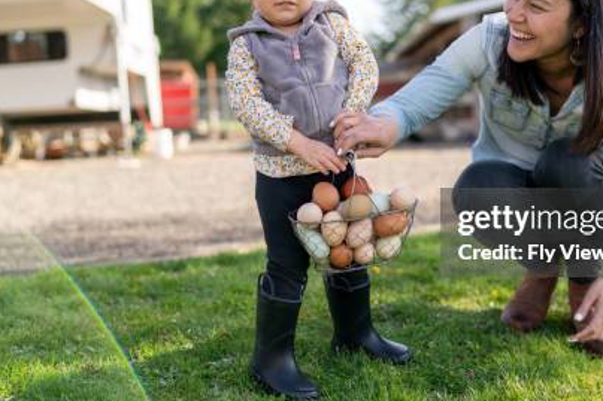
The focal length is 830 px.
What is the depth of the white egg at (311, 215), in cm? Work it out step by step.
Opposite edges: (296, 214), (323, 214)
Actual size ≈ 6.3 cm
Apparent size = 323 - 296 = 27 px
Depth = focal length · actual size / apparent size = 830 · 6.3 / 27 = 193.7 cm
